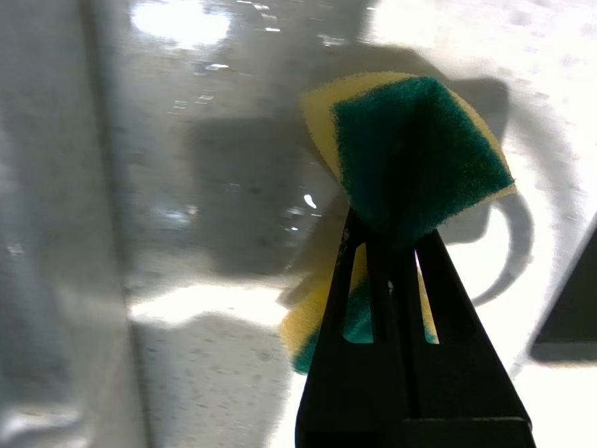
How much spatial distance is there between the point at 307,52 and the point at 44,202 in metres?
0.069

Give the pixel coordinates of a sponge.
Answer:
(412,154)

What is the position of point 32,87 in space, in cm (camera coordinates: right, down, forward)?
(-4.9, -2.5, 8.7)

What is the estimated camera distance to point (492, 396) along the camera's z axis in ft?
0.230

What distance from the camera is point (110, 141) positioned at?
0.122 m

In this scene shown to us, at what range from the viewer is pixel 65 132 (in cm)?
10.0

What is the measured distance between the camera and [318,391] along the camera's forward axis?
3.04 inches

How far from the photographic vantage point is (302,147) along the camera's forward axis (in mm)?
127

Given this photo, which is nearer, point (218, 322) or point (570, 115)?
point (570, 115)

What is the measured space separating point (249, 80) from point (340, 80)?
2.4 centimetres

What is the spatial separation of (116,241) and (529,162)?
0.129 meters

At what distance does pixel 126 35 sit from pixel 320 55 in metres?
0.047

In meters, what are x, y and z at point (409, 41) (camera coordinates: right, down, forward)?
(0.029, -0.048, 0.113)

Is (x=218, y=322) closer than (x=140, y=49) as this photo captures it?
No

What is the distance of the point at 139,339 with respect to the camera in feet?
0.523

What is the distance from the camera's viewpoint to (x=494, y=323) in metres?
0.168

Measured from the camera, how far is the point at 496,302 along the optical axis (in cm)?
16.2
